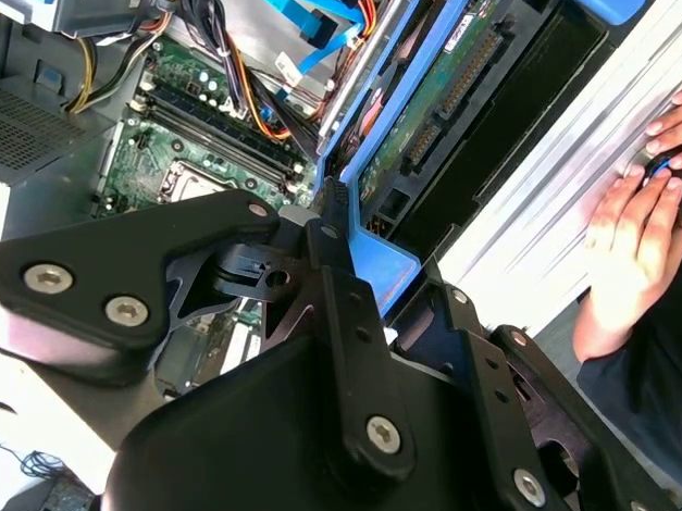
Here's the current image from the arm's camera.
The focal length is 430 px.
What's the range from the camera to pixel (x=621, y=260)? Roughly is fine. -> Approximately 16 in
What's the range from the camera to pixel (x=236, y=174)? Roughly is fine. -> Approximately 16 in
What's the range from the camera to pixel (x=125, y=260)? Roughly is fine. -> Approximately 3 in
What's the range from the camera to pixel (x=32, y=62)? Roughly is fine. -> Approximately 15 in
What's the range from the camera to pixel (x=517, y=275)? Roughly is fine. -> Approximately 19 in
If I drew a straight line from pixel (x=236, y=174) to pixel (x=32, y=62), how long would it be? Roughly is fine. -> Approximately 8 in
